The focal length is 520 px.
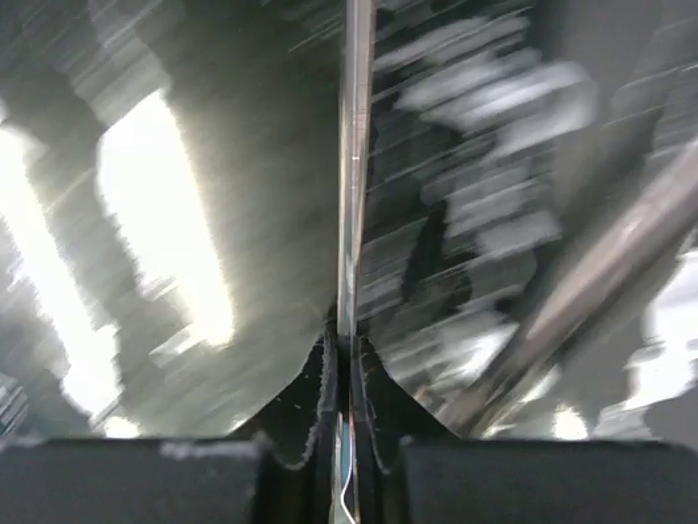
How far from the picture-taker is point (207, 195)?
13.4 cm

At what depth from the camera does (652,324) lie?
0.476ft

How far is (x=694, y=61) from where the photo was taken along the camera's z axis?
0.114 m

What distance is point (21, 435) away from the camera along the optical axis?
0.583ft

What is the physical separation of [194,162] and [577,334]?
115 mm

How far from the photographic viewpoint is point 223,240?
13.9 centimetres

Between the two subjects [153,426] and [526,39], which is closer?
[526,39]

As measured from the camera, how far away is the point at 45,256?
0.144 m

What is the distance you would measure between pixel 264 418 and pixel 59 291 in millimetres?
95

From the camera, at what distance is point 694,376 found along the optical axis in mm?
153

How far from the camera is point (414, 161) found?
127 mm

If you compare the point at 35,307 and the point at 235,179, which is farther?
the point at 35,307

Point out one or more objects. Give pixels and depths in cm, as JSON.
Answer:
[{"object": "tabletop", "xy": [478, 208], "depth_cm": 13.2}]

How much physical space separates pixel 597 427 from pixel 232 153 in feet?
0.456

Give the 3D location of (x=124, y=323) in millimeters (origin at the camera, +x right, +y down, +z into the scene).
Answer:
(-67, 18, 153)

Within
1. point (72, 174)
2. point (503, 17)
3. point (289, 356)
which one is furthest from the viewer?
point (289, 356)

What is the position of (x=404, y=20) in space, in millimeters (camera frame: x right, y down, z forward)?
(12, -52, 113)

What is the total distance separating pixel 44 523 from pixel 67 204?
124mm
